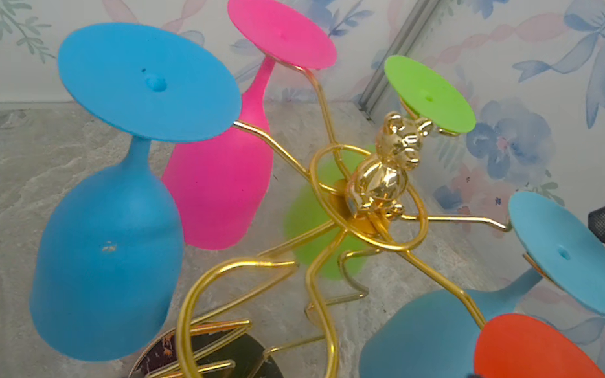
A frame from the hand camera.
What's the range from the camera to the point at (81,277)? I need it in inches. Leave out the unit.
8
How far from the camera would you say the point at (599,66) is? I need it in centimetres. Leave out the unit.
65
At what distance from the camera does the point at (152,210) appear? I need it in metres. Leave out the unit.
0.22
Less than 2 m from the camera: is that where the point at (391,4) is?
yes
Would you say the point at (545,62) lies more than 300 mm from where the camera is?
yes
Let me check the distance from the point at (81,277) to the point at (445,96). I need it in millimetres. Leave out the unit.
251
